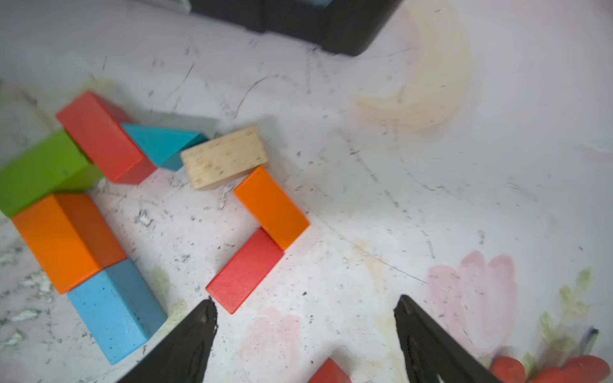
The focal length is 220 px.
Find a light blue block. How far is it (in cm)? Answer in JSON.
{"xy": [116, 304], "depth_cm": 15.2}
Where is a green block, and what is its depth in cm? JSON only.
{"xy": [54, 168], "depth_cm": 14.9}
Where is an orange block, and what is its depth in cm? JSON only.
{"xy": [64, 232], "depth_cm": 14.9}
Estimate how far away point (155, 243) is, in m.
0.183
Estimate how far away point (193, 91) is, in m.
0.192
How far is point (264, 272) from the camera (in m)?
0.166
